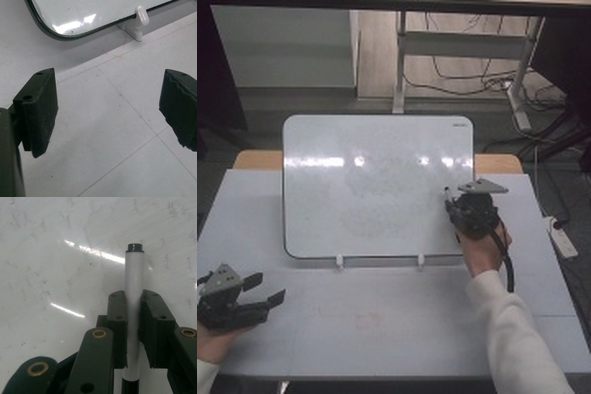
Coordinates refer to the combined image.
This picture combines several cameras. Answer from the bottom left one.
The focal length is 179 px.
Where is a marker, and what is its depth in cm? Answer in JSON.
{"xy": [132, 308], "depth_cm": 9.2}
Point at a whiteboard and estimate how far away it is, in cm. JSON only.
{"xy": [45, 271], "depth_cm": 12.5}
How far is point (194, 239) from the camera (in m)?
0.10
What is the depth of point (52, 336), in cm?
12.5
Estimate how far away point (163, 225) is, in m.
0.11
